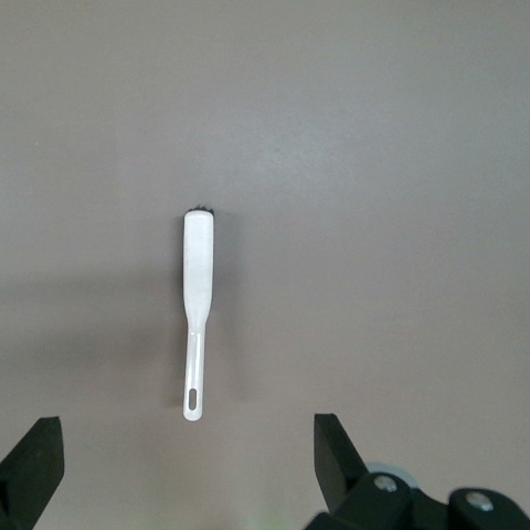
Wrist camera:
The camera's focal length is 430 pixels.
what's the forward distance to the brush at pixel (x=199, y=288) from the fingertips along the approach axis
Reply in plain English.
=> Measured along the approach axis, the fingertips are short of the brush at pixel (x=199, y=288) by 424 mm.
Is my end effector aligned on the brush at pixel (x=199, y=288) inside 50 mm? Reply YES or NO.
=> YES
